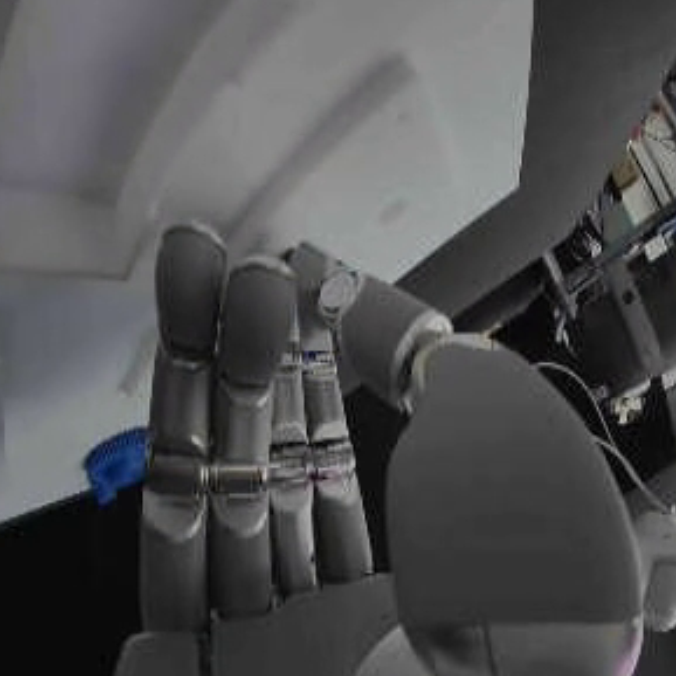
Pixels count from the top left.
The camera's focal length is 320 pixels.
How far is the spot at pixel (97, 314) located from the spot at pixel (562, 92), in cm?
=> 23.4
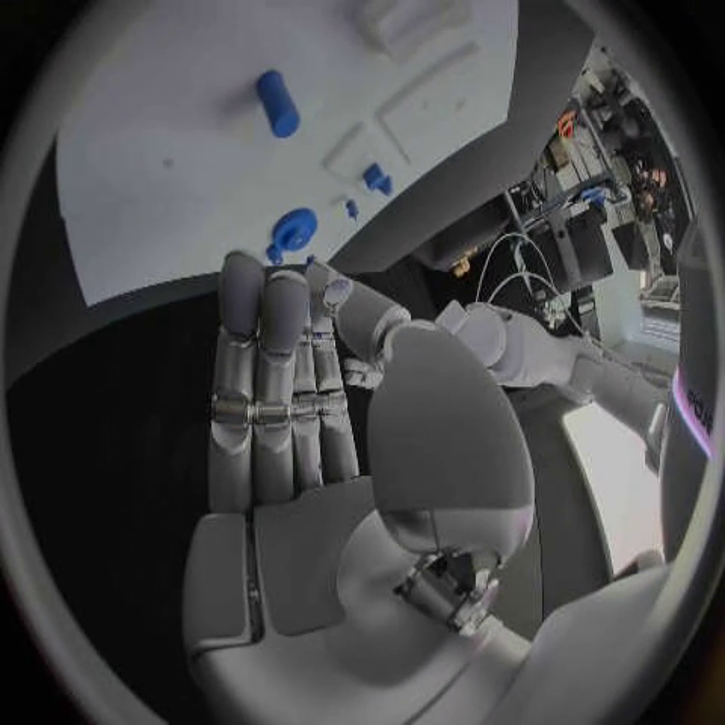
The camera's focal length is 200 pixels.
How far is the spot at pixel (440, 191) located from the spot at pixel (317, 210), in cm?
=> 27.4
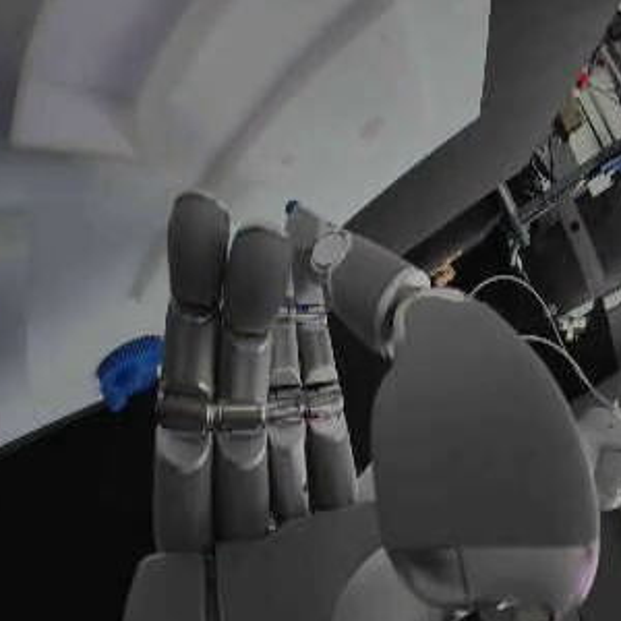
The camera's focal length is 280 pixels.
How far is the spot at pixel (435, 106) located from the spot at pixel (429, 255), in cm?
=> 123.1
